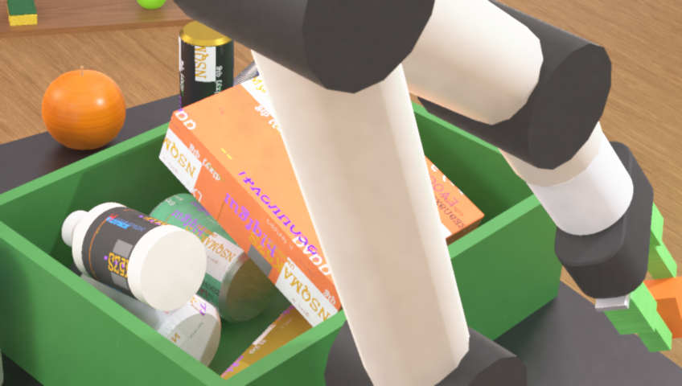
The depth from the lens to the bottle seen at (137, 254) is 99.1cm.
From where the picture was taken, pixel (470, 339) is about 78.7cm away.
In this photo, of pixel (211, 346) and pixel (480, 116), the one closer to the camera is pixel (480, 116).
